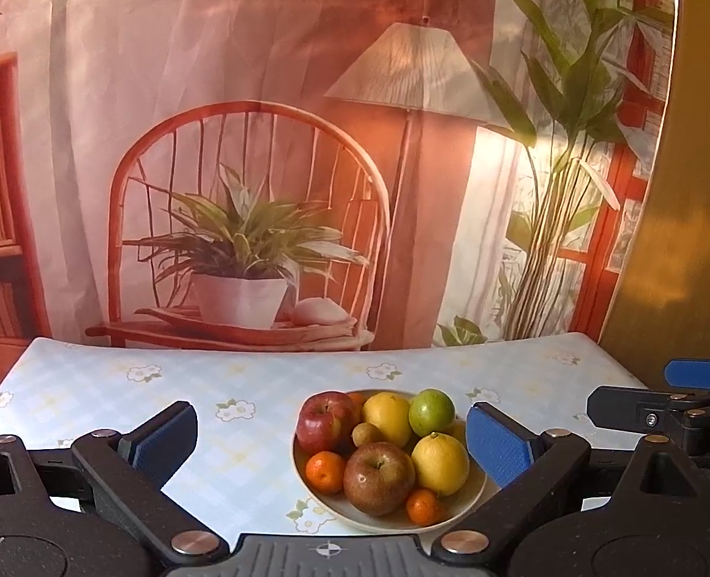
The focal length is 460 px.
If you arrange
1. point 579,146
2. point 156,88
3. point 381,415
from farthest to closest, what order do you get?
point 579,146
point 156,88
point 381,415

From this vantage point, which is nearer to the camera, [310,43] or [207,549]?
[207,549]

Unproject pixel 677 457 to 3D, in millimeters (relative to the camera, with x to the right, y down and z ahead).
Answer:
(67, 34, 72)

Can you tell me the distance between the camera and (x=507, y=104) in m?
0.62

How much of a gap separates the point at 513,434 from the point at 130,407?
0.47 m

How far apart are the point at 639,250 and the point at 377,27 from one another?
25.16 inches

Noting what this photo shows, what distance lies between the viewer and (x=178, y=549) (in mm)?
55

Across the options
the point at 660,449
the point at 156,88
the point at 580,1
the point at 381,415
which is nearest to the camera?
the point at 660,449

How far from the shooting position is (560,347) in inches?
27.77

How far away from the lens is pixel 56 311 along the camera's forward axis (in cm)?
61.1

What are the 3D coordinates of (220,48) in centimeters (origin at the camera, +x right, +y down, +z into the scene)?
(-16.5, -30.5, 50.3)

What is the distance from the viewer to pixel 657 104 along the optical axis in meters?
0.65

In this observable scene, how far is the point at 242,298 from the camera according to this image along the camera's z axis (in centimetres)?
67.0

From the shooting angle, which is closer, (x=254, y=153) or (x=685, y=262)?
(x=254, y=153)

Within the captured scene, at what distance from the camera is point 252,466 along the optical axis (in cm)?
42.4

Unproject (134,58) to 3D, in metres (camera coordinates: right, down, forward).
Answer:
(-0.277, -0.297, 0.484)

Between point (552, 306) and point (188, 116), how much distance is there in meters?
0.69

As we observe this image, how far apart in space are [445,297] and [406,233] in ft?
0.47

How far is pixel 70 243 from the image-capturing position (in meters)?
0.58

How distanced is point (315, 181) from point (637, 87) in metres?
0.58

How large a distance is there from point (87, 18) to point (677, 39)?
949 mm

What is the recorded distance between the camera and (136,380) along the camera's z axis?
0.51m
